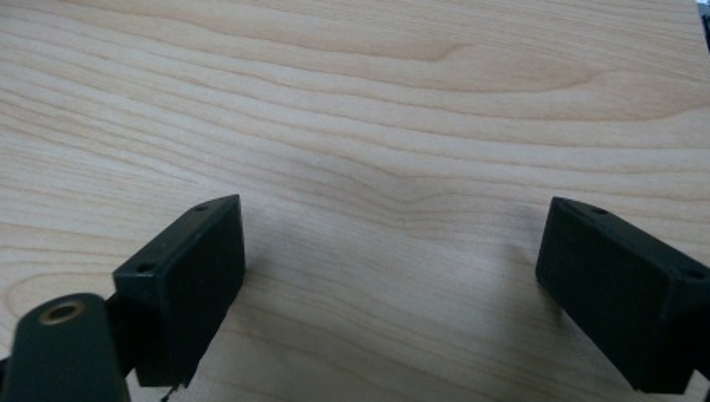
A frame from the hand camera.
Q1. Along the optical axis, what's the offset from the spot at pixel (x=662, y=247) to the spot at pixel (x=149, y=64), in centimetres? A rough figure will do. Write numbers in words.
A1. eight centimetres

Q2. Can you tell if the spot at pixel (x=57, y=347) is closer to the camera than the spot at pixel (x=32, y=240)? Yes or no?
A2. yes

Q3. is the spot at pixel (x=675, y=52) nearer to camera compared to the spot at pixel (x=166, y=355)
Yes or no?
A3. no

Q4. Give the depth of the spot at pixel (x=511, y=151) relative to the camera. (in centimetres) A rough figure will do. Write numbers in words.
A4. twelve centimetres

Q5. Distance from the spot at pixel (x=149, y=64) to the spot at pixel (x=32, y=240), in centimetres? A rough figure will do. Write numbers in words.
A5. seven centimetres

